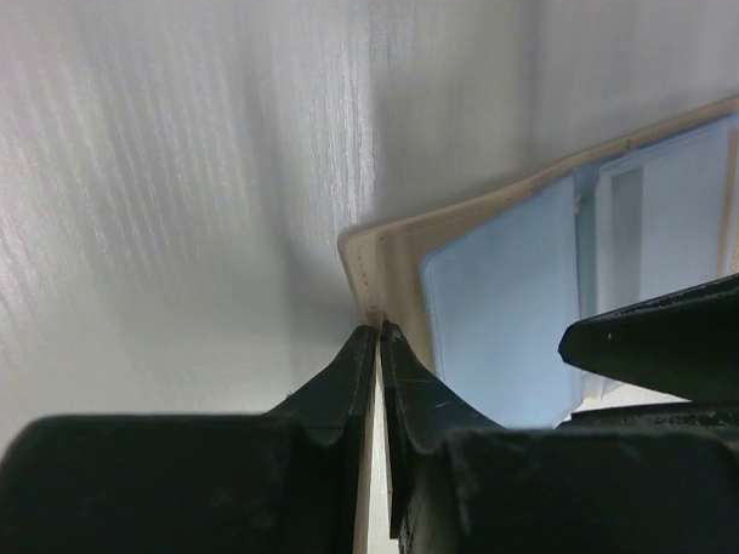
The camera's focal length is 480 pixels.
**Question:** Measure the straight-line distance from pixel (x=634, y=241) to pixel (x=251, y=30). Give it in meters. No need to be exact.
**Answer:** Around 0.14 m

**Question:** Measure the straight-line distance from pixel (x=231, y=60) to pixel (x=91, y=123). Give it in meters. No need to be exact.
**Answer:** Around 0.03 m

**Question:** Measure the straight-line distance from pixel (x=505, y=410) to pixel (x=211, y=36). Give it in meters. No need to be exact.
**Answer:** Around 0.15 m

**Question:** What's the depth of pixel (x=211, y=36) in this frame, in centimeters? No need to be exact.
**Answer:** Around 11 cm

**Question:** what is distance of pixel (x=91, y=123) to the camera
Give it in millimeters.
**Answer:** Around 105 mm

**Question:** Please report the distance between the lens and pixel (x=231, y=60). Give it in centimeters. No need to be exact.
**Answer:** Around 11 cm

